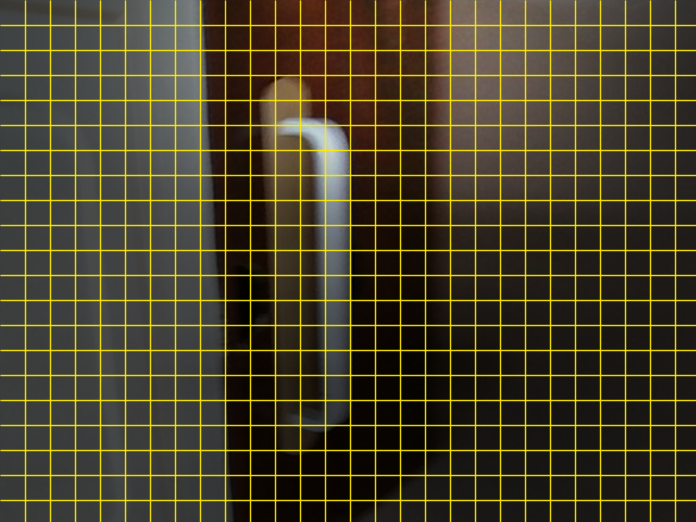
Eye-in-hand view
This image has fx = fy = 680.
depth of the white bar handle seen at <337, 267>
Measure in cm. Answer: 35cm
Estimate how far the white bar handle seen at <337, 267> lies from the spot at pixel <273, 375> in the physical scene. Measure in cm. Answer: 7cm
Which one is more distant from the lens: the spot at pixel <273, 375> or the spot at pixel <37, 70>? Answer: the spot at pixel <273, 375>
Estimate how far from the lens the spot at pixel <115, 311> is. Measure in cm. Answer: 28cm
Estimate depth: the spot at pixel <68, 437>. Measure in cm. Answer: 27cm
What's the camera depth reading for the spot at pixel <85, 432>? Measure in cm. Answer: 28cm
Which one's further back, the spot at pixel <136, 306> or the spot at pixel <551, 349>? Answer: the spot at pixel <551, 349>
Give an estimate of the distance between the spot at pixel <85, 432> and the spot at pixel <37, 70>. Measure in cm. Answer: 15cm
